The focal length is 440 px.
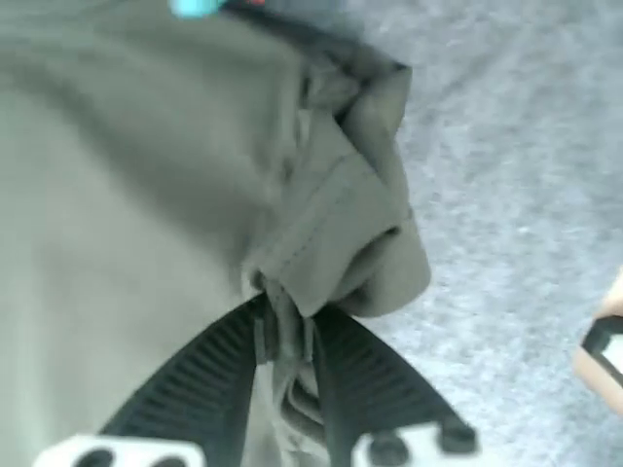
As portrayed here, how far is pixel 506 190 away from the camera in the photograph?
0.430 ft

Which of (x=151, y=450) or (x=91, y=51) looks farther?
(x=91, y=51)

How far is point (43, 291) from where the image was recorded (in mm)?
147

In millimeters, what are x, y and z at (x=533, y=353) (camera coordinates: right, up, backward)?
(88, -47, -170)

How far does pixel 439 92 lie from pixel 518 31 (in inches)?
0.87

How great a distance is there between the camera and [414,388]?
9.2 cm

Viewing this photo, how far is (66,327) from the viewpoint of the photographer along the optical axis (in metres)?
0.154

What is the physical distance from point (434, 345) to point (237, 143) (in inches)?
4.14

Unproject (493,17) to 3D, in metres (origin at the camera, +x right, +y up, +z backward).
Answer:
(0.045, 0.050, -0.106)

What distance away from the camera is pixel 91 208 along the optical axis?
133 millimetres

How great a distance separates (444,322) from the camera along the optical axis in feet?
0.528

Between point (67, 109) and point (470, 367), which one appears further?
point (470, 367)

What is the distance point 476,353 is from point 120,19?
161mm

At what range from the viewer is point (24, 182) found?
13.0 centimetres

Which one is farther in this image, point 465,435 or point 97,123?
point 97,123

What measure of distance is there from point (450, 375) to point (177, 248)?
117mm

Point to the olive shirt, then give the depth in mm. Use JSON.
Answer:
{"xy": [145, 194], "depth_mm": 131}

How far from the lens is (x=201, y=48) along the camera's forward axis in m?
0.116
